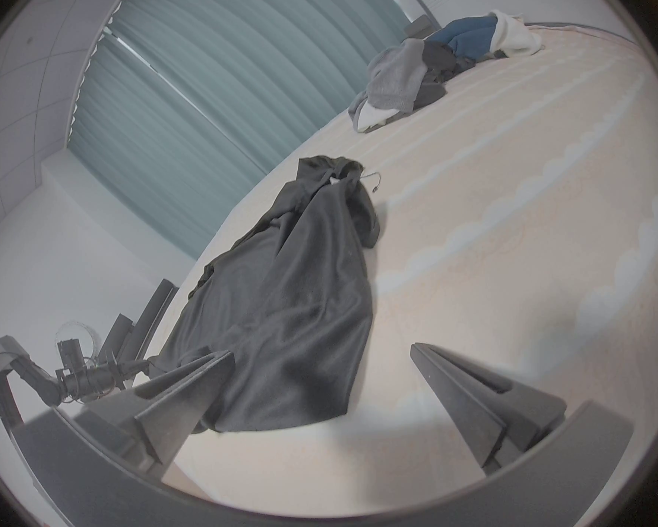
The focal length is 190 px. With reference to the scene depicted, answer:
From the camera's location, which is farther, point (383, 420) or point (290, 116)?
point (290, 116)

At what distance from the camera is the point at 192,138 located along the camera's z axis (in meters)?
1.236

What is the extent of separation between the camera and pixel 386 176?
0.631ft

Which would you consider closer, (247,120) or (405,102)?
(405,102)

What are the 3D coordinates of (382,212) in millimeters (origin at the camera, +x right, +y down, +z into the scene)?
(46, -43, 161)

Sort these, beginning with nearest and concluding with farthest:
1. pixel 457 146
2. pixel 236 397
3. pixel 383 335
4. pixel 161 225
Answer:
pixel 383 335
pixel 236 397
pixel 457 146
pixel 161 225

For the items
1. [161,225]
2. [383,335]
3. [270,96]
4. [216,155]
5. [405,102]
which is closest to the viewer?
[383,335]

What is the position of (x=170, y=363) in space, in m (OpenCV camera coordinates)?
(-0.292, 0.190, 0.269)

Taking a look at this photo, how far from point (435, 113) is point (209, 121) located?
174.8 cm

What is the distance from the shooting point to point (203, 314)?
31.1cm

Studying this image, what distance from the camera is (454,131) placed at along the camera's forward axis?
0.522ft

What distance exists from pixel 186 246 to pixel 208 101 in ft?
5.782

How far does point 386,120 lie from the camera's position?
29.8 centimetres

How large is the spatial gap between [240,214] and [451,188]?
31.76 inches

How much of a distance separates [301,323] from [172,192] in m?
2.313

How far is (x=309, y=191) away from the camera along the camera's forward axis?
0.745 ft

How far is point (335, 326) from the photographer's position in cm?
10.8

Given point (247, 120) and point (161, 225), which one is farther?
point (161, 225)

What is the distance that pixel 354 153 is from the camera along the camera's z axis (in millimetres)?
299

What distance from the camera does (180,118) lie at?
1092 millimetres

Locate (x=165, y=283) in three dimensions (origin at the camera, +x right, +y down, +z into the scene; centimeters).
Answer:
(-195.7, 26.0, 185.3)

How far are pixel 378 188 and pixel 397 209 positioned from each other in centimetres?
4.8

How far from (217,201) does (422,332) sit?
2.091 meters
